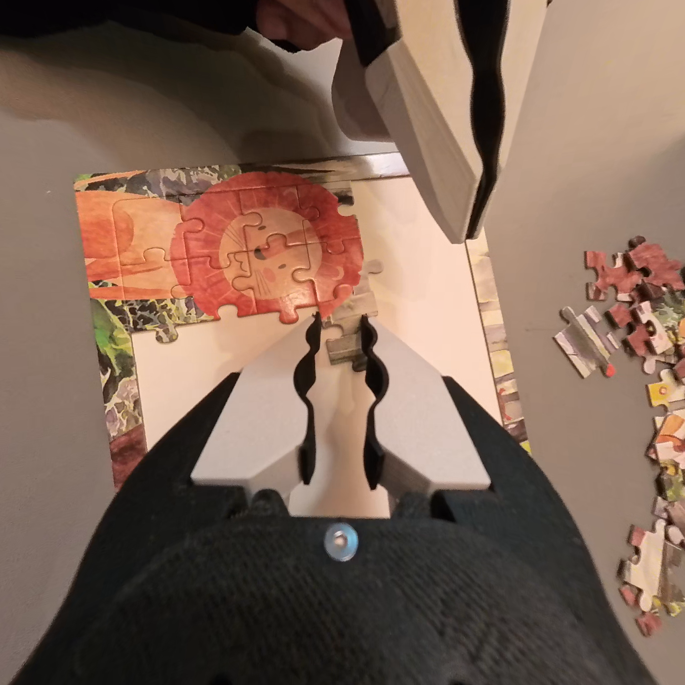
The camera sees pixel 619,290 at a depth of 0.181 m.
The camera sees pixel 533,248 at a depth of 0.177 m.
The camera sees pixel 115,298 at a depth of 0.144 m.
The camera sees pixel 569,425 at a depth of 0.170 m.
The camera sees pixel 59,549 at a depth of 0.133 m.
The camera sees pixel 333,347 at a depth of 0.155 m.
